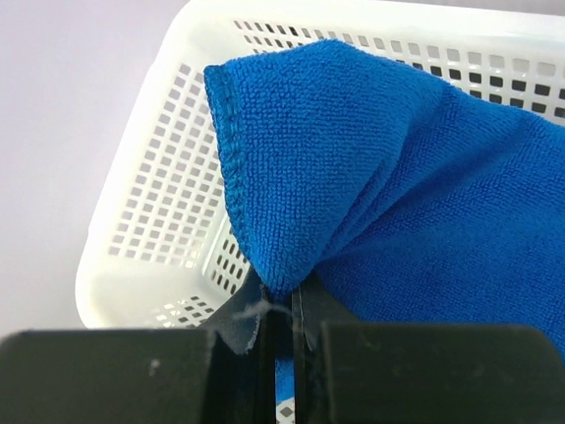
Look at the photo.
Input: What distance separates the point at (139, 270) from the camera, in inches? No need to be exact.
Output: Looks like 13 inches.
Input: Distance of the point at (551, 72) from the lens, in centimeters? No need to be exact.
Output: It's roughly 17 centimeters from the lens.
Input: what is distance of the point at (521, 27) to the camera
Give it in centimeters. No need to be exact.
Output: It's about 17 centimeters away.
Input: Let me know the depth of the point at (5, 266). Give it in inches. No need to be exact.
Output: Its depth is about 11 inches.
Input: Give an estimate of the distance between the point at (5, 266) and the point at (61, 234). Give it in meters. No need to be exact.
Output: Around 0.04 meters.
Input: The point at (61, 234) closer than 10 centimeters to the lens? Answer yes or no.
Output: no
